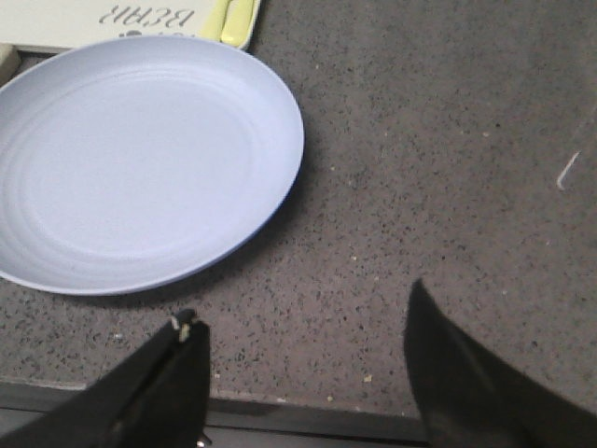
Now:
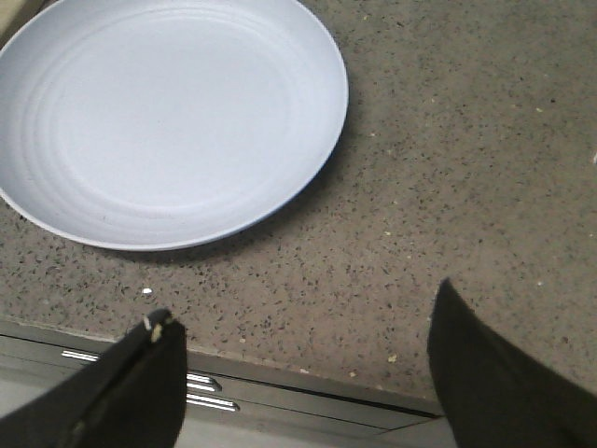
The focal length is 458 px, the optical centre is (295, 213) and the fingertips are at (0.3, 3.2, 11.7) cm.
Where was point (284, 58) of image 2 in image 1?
[243, 107]
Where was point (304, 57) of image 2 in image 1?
[262, 105]
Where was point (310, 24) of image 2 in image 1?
[265, 75]
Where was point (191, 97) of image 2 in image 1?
[157, 149]
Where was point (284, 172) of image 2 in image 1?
[249, 209]
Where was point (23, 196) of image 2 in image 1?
out of view
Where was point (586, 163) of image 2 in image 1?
[535, 178]
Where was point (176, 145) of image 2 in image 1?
[143, 193]
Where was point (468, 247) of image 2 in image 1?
[432, 264]
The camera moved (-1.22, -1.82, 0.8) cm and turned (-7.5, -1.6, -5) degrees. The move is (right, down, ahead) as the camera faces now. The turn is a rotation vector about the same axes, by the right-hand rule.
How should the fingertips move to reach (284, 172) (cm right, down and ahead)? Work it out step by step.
Match in image 1: (249, 209)
Lens distortion: small
Corrected for the turn = (249, 209) rotated by (7.5, 1.6, 5) degrees = (265, 145)
Shift in y = 145 − 172 = -27 px
Pixels from centre = 145 − 213 = -68 px
Depth = (focal length × move down − pixels from centre × move ahead) ÷ shift = (458 × (-1.82) − (-68) × 0.8) ÷ (-27) = (-833.56 − (-54.4)) ÷ (-27) = -779.16 ÷ (-27) = 28.9 cm
Right of the camera = (x − centre x) × depth ÷ focal length = (284 − 295) × 28.9 ÷ 458 = -0.7 cm
Down from the camera = (y − centre y) × depth ÷ focal length = (172 − 213) × 28.9 ÷ 458 = -2.6 cm
From the fingertips = (right, down, depth) − fingertips = (-0.7, -2.6, 28.9) − (0.3, 3.2, 11.7) = (-1.0, -5.8, 17.2) cm
Between the fingers? no
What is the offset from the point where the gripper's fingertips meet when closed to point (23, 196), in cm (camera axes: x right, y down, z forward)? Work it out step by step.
Match in image 1: out of view, so can't triangulate
Estimated depth ≈ 26.3 cm
Right of the camera ≈ -15.4 cm
Down from the camera ≈ -0.9 cm
From the fingertips = (right, down, depth) − fingertips = (-15.4, -0.9, 26.3) − (0.3, 3.2, 11.7) = (-15.7, -4.1, 14.6) cm
Between the fingers? no
